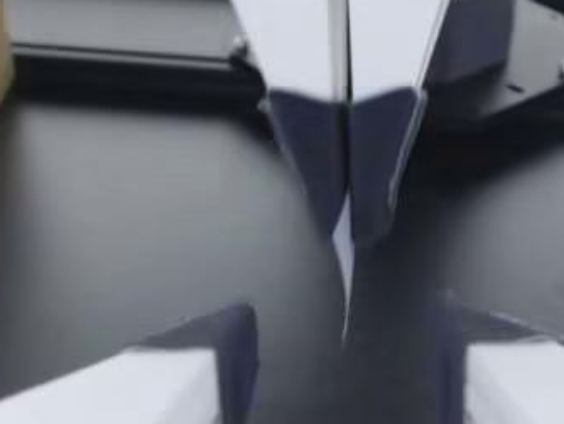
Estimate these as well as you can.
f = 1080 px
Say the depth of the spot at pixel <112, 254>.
505 mm
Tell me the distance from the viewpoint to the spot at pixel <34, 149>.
579 mm
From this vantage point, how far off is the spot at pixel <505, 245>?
512 mm
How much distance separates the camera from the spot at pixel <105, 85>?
633 mm
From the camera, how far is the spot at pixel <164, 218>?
528 mm
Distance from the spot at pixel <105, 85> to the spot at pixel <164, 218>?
137 mm
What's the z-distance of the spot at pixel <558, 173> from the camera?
566 mm
